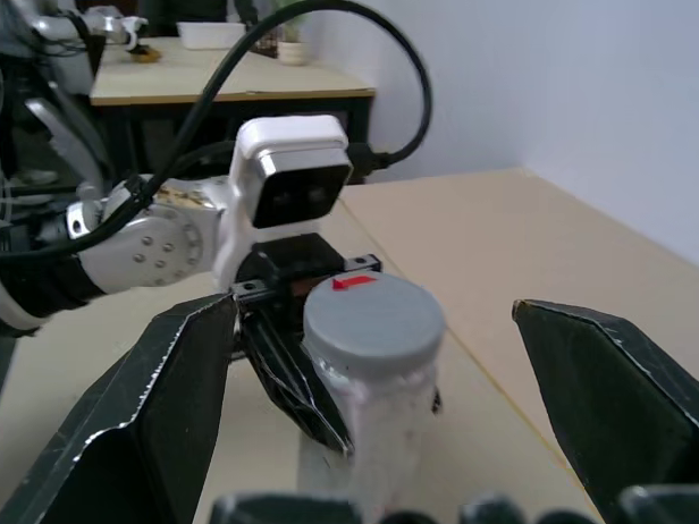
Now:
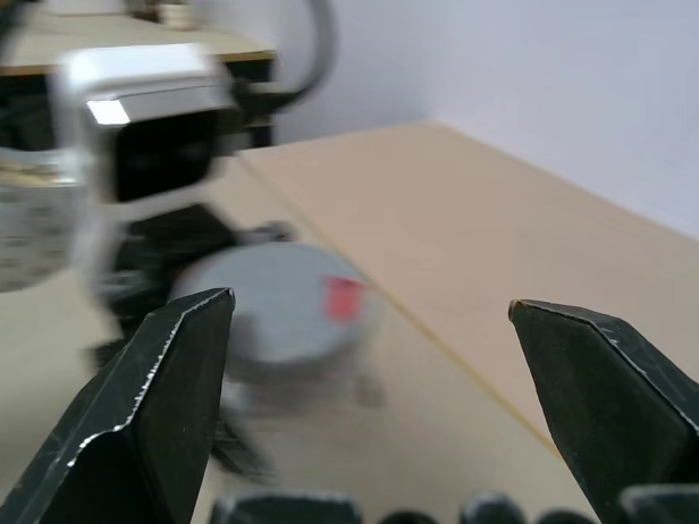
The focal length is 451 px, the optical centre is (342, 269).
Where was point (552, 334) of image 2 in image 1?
on the gripper
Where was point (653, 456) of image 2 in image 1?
on the gripper
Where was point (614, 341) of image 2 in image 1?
on the gripper
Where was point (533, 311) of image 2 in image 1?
on the gripper
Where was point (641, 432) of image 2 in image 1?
on the gripper
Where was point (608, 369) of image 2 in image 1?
on the gripper
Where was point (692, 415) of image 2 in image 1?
on the gripper
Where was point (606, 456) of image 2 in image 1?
on the gripper
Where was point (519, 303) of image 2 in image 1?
on the gripper
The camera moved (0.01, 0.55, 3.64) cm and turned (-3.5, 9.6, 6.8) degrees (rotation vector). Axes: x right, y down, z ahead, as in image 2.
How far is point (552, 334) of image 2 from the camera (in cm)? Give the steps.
In image 1: it moves with the camera, so can't triangulate
Estimated depth ≈ 8.5 cm
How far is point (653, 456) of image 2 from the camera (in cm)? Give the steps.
In image 1: it moves with the camera, so can't triangulate
Estimated depth ≈ 6.2 cm
